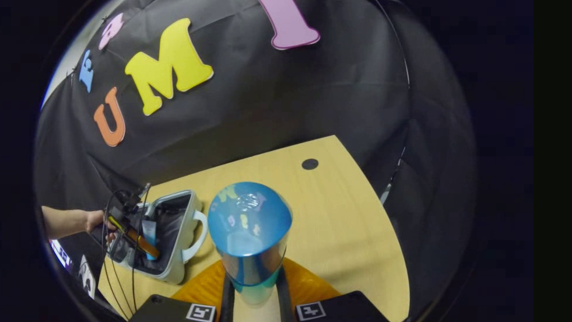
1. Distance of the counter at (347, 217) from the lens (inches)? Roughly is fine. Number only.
17
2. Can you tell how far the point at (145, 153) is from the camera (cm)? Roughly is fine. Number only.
66
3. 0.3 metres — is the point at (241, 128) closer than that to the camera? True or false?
false
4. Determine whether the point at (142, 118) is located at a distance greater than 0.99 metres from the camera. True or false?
false
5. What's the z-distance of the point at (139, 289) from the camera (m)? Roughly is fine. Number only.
0.33
